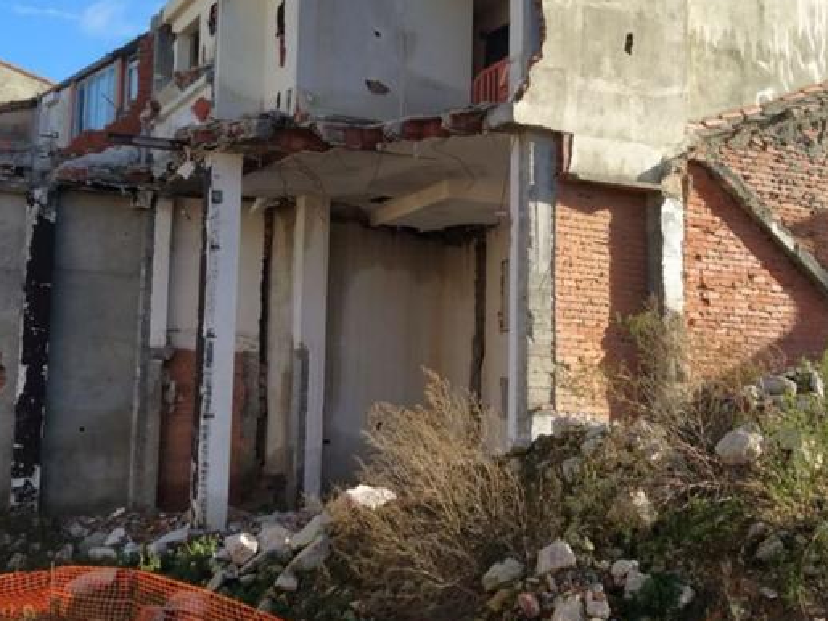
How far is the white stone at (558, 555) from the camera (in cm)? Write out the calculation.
Opposite edges: (536, 557), (576, 557)
True size ≈ 28.3 cm
Apparent size = 576 - 536 = 40 px
Focal length ≈ 1180 px
Distance = focal length · true size / apparent size = 1180 · 28.3 / 40 = 834.9 cm
